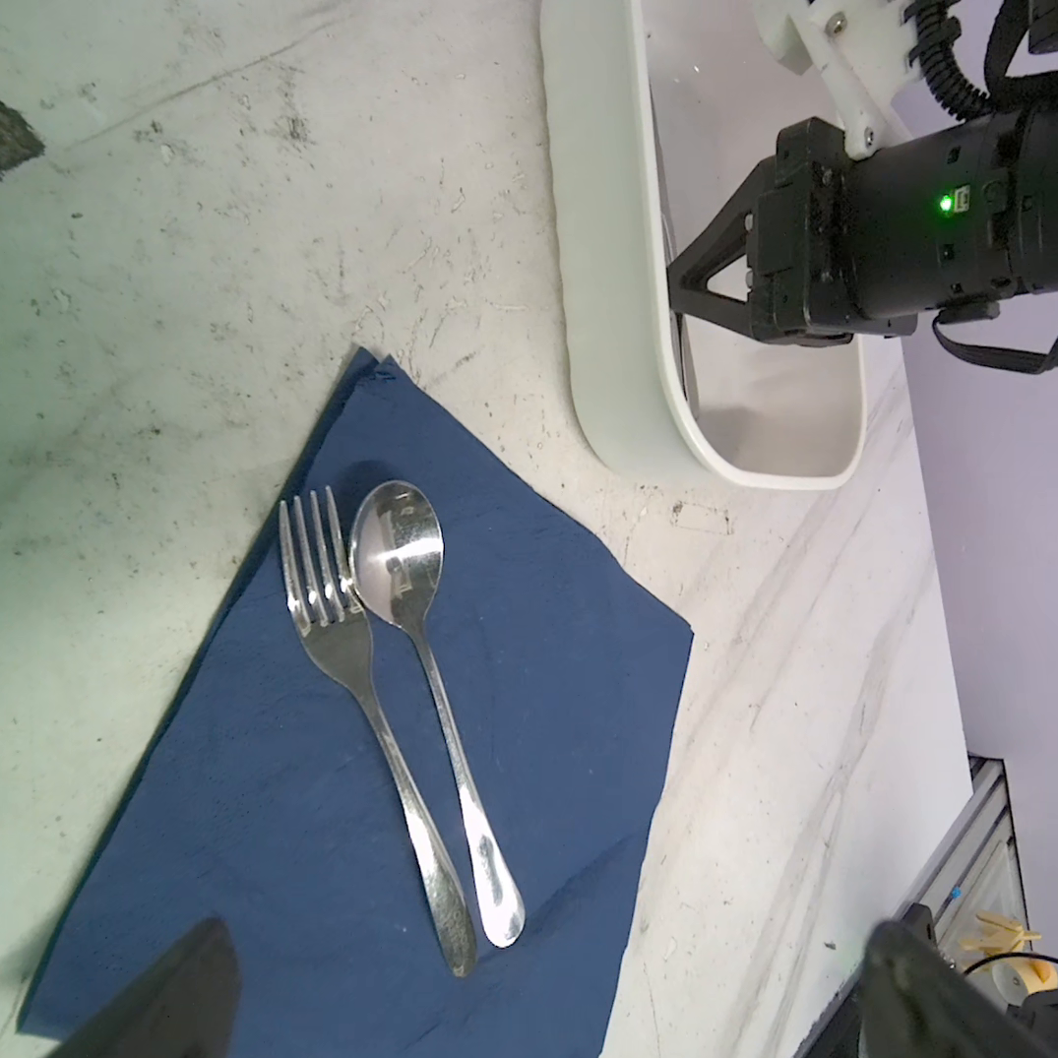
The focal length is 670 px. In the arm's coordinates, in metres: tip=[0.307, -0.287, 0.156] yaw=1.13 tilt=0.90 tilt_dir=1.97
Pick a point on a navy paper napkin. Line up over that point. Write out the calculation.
Navy paper napkin: pixel (285, 798)
Going straight down, the gripper lands at: (254, 827)
Gap right in the image ≈ 0.008 m
Gap up in the image ≈ 0.007 m
Image right, in the arm's axes = (cos(yaw), sin(yaw)) = (cos(1.13), sin(1.13)) = (0.427, 0.904)
Image up, in the arm's axes = (-sin(yaw), cos(yaw)) = (-0.904, 0.427)
Move = gap right × image right + gap up × image up = 0.008 × (0.427, 0.904) + 0.007 × (-0.904, 0.427) = (-0.003, 0.010) m
New position = tip + move = (0.307, -0.287) + (-0.003, 0.010) = (0.304, -0.277) m
Distance to move = √((-0.003)² + 0.010²) = 0.010 m
Lined up before the move (within 0.02 m)? 0.010 < 0.02, so yes
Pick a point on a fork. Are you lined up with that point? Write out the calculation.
Fork: pixel (346, 646)
Going straight down, the gripper lands at: (254, 827)
Gap right in the image ≈ 0.024 m
Gap up in the image ≈ 0.051 m
Image right, in the arm's axes = (cos(yaw), sin(yaw)) = (cos(1.13), sin(1.13)) = (0.427, 0.904)
Image up, in the arm's axes = (-sin(yaw), cos(yaw)) = (-0.904, 0.427)
Move = gap right × image right + gap up × image up = 0.024 × (0.427, 0.904) + 0.051 × (-0.904, 0.427) = (-0.036, 0.043) m
New position = tip + move = (0.307, -0.287) + (-0.036, 0.043) = (0.271, -0.244) m
Distance to move = √((-0.036)² + 0.043²) = 0.056 m
Lined up (within 0.02 m)? 0.056 ≥ 0.02, so no
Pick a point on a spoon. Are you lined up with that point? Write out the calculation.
Spoon: pixel (396, 552)
Going straight down, the gripper lands at: (254, 827)
Gap right in the image ≈ 0.034 m
Gap up in the image ≈ 0.079 m
Image right, in the arm's axes = (cos(yaw), sin(yaw)) = (cos(1.13), sin(1.13)) = (0.427, 0.904)
Image up, in the arm's axes = (-sin(yaw), cos(yaw)) = (-0.904, 0.427)
Move = gap right × image right + gap up × image up = 0.034 × (0.427, 0.904) + 0.079 × (-0.904, 0.427) = (-0.057, 0.064) m
New position = tip + move = (0.307, -0.287) + (-0.057, 0.064) = (0.250, -0.223) m
Distance to move = √((-0.057)² + 0.064²) = 0.086 m
Lined up (within 0.02 m)? 0.086 ≥ 0.02, so no
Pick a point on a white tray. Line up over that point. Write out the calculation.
White tray: pixel (612, 257)
Going straight down, the gripper lands at: (254, 827)
Gap right in the image ≈ 0.106 m
Gap up in the image ≈ 0.193 m
Image right, in the arm's axes = (cos(yaw), sin(yaw)) = (cos(1.13), sin(1.13)) = (0.427, 0.904)
Image up, in the arm's axes = (-sin(yaw), cos(yaw)) = (-0.904, 0.427)
Move = gap right × image right + gap up × image up = 0.106 × (0.427, 0.904) + 0.193 × (-0.904, 0.427) = (-0.129, 0.178) m
New position = tip + move = (0.307, -0.287) + (-0.129, 0.178) = (0.178, -0.109) m
Distance to move = √((-0.129)² + 0.178²) = 0.220 m
Lined up before the move (within 0.02 m)? 0.220 ≥ 0.02, so no
